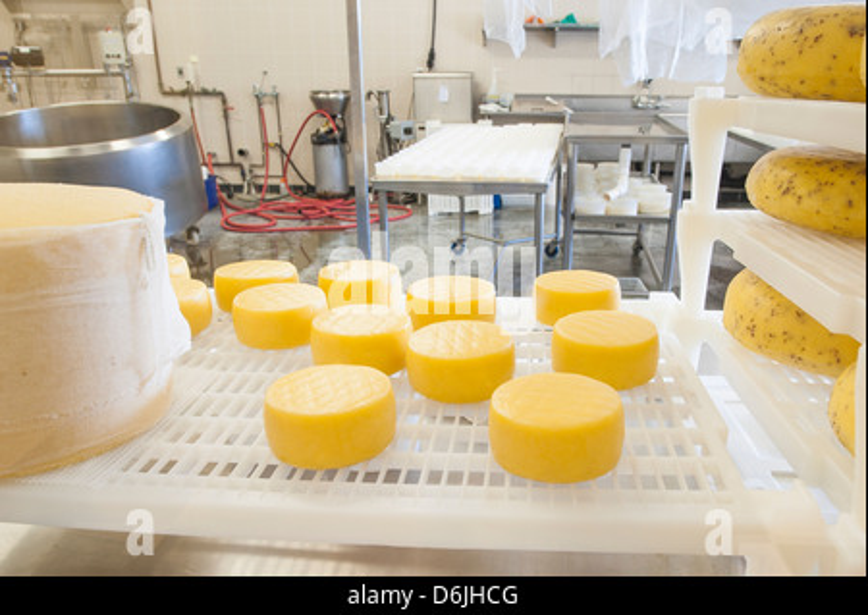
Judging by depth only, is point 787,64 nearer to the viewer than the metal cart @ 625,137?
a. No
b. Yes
b
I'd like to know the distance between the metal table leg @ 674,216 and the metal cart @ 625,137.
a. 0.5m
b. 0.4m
a
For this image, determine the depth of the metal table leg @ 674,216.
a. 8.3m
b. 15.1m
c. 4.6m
c
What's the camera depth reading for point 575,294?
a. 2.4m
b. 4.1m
a
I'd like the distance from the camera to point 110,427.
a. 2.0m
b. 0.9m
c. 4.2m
a
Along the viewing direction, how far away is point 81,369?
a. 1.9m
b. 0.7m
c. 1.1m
a
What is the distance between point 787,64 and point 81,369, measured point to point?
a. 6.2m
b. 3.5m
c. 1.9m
c
